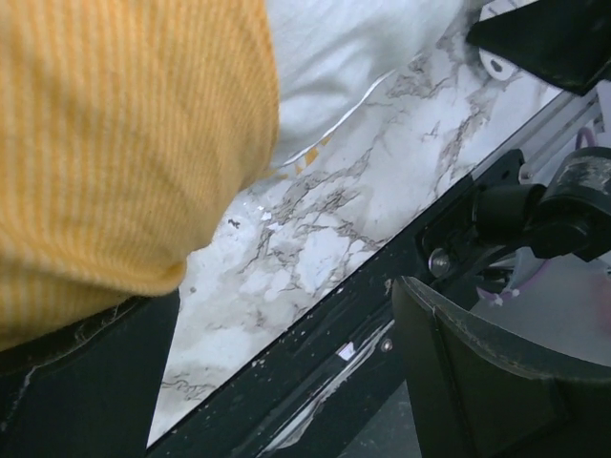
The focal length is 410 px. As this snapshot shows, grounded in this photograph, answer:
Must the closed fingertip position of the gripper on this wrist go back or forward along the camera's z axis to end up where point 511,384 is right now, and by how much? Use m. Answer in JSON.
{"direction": "back", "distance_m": 0.082}

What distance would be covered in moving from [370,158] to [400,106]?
0.06 m

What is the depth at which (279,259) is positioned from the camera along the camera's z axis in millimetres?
313

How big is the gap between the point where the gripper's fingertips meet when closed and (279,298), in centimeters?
16.9

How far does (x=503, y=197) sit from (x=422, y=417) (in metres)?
0.34

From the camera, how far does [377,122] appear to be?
0.36 meters

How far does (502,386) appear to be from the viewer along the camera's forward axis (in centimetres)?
7.0

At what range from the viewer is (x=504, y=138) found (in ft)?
1.55

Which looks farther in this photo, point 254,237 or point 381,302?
point 381,302

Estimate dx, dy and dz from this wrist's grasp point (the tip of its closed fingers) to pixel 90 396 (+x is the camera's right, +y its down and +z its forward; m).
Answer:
(-0.039, 0.015, -0.063)

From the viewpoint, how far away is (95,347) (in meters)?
0.09

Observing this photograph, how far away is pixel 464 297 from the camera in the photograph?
43.9 centimetres

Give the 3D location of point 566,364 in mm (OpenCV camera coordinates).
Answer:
(45, 24, 71)

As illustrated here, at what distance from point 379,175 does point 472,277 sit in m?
0.17

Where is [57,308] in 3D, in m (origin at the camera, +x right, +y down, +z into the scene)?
(-0.050, 0.016, 0.084)

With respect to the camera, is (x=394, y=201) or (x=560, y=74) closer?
(x=560, y=74)

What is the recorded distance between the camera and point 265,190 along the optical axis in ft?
1.00

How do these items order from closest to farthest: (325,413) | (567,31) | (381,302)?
(567,31)
(325,413)
(381,302)

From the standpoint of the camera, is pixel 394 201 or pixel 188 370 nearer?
pixel 188 370

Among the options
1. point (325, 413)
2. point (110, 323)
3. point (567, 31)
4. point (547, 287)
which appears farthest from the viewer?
point (547, 287)

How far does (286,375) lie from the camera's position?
32.1cm

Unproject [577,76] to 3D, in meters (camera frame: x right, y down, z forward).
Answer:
(0.167, -0.094, 0.252)

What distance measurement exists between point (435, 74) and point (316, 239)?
0.21 metres

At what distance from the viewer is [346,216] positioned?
34.7 centimetres

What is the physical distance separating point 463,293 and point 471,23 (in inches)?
11.13

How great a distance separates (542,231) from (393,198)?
0.422 feet

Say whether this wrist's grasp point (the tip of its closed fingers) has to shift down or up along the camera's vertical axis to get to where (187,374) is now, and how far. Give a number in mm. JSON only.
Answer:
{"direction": "down", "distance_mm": 78}
